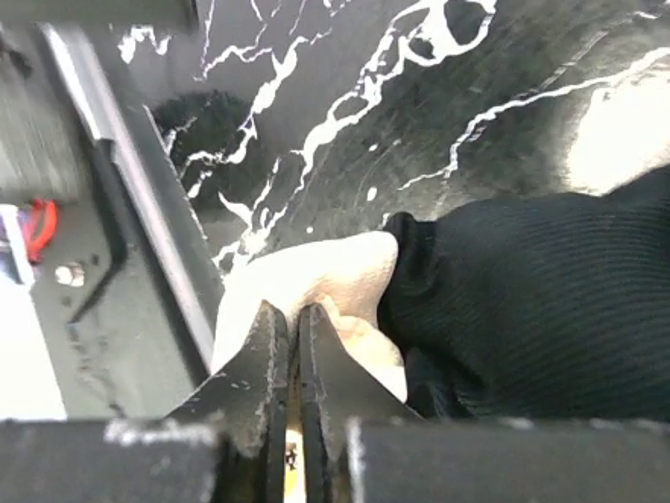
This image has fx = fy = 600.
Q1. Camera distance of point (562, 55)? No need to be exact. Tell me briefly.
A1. About 6in.

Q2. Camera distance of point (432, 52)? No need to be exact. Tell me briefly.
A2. About 7in.

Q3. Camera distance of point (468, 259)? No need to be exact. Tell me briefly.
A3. About 6in.

